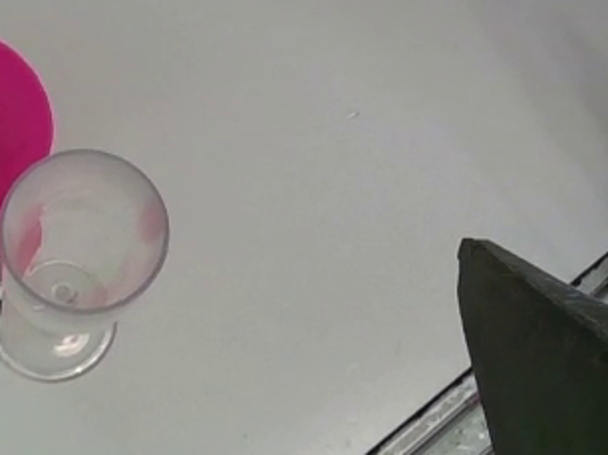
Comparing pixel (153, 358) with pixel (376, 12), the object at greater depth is pixel (376, 12).
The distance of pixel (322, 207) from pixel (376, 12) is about 158 mm.
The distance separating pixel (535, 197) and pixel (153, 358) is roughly 293 mm.
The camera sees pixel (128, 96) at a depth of 476 mm.
